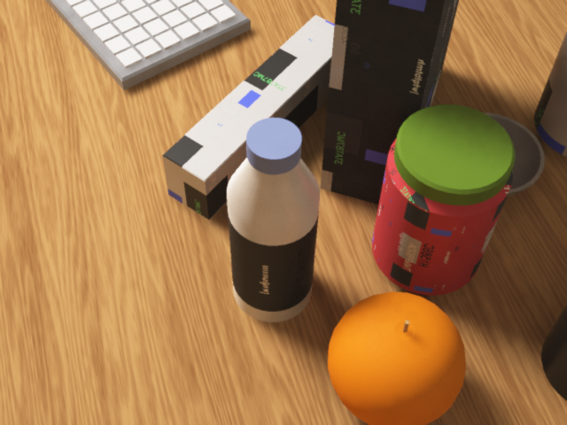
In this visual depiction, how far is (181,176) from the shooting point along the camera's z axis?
0.57 metres

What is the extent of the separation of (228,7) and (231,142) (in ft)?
0.62

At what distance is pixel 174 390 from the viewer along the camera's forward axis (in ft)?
1.67

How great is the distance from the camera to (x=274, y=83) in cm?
60.7

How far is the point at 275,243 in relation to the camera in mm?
462

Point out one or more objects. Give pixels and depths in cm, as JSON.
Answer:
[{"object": "box", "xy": [257, 98], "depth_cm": 59.7}, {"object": "jar", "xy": [441, 197], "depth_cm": 46.5}]

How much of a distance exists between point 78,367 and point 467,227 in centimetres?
26.4

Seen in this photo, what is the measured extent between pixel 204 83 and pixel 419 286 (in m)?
0.26

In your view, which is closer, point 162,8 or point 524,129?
point 524,129

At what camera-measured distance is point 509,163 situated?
1.546ft

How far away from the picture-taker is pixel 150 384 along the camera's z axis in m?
0.51

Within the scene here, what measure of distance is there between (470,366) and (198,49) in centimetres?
35.2

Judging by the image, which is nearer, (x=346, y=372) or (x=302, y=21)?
(x=346, y=372)

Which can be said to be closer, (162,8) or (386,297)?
(386,297)

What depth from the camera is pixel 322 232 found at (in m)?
0.58

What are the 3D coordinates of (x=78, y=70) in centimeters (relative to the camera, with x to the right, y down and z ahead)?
(-17.5, -12.1, 67.9)

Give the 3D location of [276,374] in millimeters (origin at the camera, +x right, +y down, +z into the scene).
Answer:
(-4, 105, 517)

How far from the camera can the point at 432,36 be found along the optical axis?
460mm
